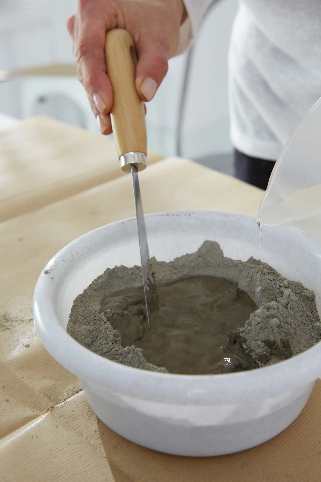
<question>Please report the distance between the lens and the metal blade.
A) 53.6 centimeters B) 169.1 centimeters C) 95.2 centimeters D) 30.2 centimeters</question>
<answer>A)</answer>
<question>Quick one: depth of pixel (139, 142)?
A) 31.7 centimeters B) 52.2 centimeters</question>
<answer>B)</answer>
<question>Distance of pixel (168, 353) from the lens?
A) 45.4 centimeters B) 27.7 centimeters C) 16.9 centimeters D) 74.5 centimeters</question>
<answer>A)</answer>
<question>Can you tell how far the mixing trowel is from the camera?
A) 52.5 centimeters B) 84.0 centimeters C) 32.8 centimeters D) 134.3 centimeters</question>
<answer>A)</answer>
<question>Tell me the distance from the viewpoint to pixel (95, 71).
A) 55.1 centimeters B) 117.3 centimeters C) 25.9 centimeters</question>
<answer>A)</answer>
